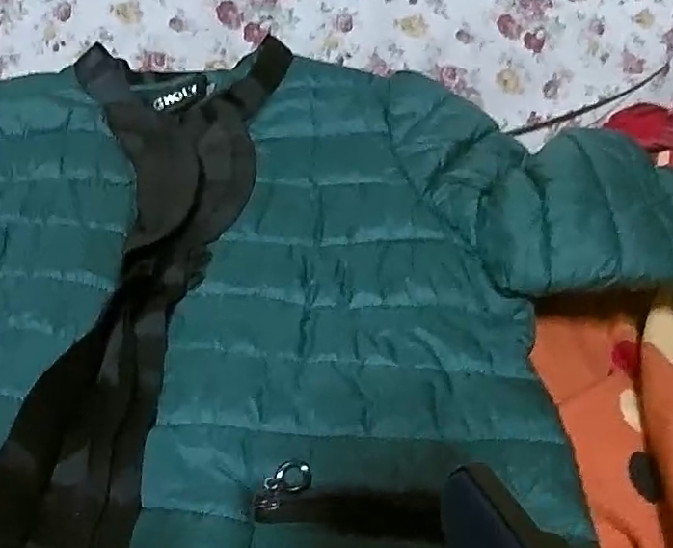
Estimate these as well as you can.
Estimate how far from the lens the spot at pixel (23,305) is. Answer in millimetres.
about 293 mm
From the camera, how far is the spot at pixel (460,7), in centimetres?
about 50.5 cm
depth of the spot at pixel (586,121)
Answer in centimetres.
about 51.0 cm
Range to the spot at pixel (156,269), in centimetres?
about 32.5 cm
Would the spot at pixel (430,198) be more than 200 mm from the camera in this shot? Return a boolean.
true
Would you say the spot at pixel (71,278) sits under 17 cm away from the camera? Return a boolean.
false
